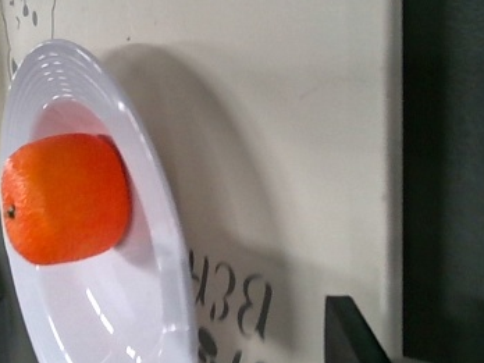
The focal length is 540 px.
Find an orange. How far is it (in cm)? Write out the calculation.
Position in the image: (66, 184)
Endpoints: (3, 207), (128, 189)
Span in pixels = √((128 - 3)² + (207 - 189)²) = 126 px
Actual span ≈ 6.4 cm
Depth = focal length × actual span / span in pixels = 540 × 6.4 / 126 = 27.4 cm
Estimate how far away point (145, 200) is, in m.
0.21
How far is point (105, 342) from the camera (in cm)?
31.6
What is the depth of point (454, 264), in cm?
15.0
